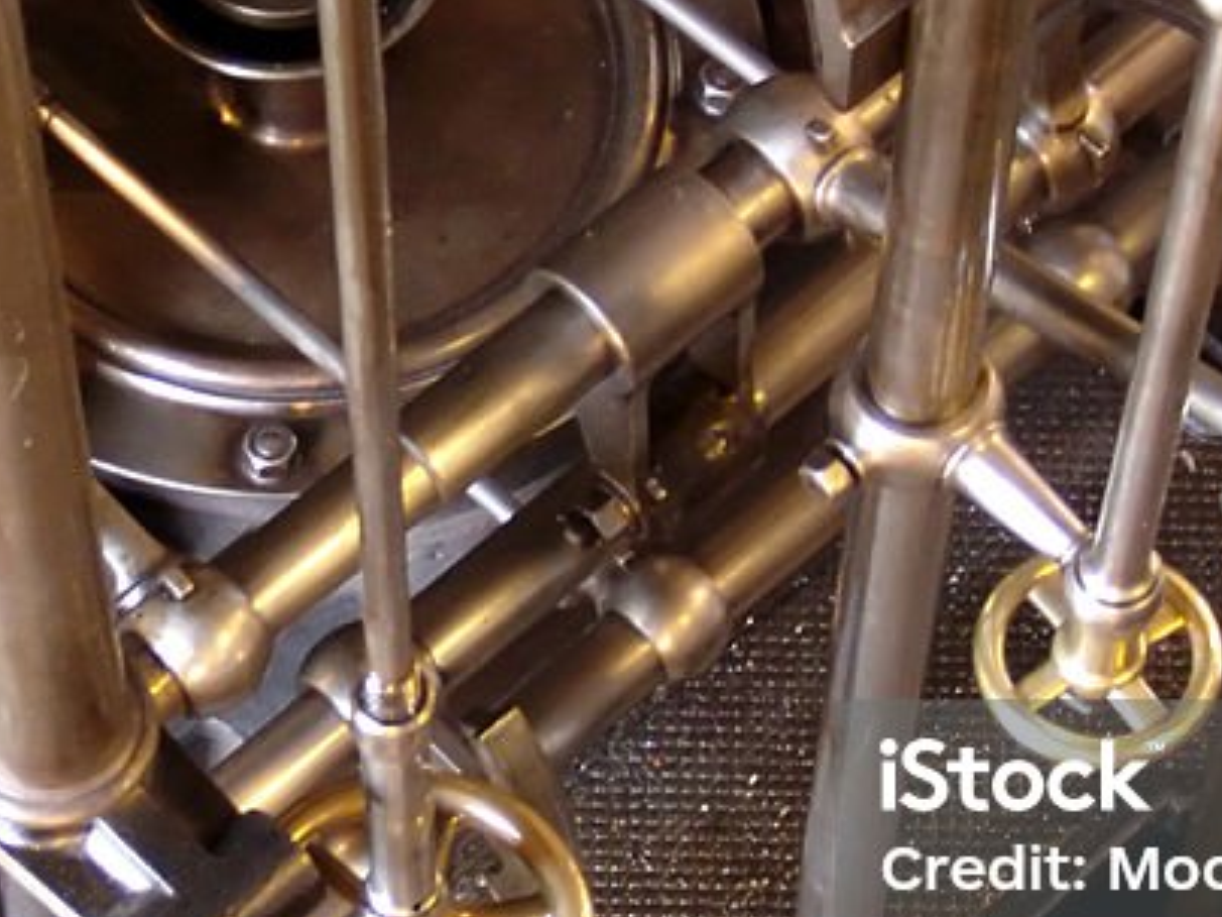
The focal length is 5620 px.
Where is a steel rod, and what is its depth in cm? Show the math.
Pixel: (189, 240)
Opposite edges: (37, 101), (343, 370)
Apparent span = √((343 - 37)² + (370 - 101)²) = 407 px
Real span ≈ 28.5 cm
Distance from the camera = focal length × real span / apparent span = 5620 × 28.5 / 407 = 393.5 cm
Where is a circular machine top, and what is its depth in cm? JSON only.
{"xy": [252, 125], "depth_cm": 434.0}
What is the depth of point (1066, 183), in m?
3.934
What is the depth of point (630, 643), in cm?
401.8
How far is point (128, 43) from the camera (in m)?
4.375
